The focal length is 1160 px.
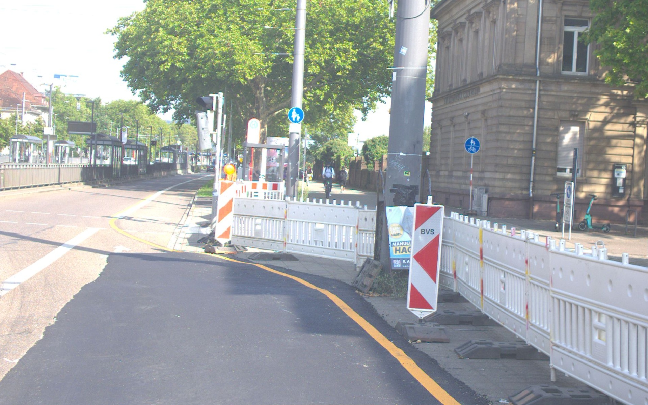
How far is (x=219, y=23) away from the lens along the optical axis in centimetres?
5665

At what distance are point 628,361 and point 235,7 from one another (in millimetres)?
51048

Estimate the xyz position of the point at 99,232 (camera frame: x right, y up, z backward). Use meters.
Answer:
(-4.54, -0.69, -23.60)

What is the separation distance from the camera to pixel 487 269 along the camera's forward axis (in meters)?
12.3

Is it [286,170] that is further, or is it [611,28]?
[286,170]

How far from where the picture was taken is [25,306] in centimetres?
1279

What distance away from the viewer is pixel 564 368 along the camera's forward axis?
8.87m

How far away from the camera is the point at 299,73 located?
7394 centimetres

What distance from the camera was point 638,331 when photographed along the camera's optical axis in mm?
7451

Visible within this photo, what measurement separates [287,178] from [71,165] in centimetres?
1598

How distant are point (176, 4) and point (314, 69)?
13190 millimetres

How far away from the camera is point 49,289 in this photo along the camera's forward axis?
1439 cm

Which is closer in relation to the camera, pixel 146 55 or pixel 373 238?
pixel 373 238

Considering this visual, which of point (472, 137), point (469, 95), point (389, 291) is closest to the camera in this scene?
point (389, 291)

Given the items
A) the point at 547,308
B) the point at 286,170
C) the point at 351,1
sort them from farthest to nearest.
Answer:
the point at 351,1 > the point at 286,170 > the point at 547,308

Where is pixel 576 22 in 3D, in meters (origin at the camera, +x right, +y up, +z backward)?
(9.66, 6.63, -43.79)

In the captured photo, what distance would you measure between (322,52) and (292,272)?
4202 centimetres

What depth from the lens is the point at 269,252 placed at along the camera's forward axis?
20370 millimetres

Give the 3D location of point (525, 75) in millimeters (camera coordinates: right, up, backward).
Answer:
(7640, 4594, -43407)

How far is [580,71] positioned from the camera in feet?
143

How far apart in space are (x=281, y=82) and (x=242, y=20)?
17.8 metres

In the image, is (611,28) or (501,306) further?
(611,28)

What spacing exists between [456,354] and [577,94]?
34.5m
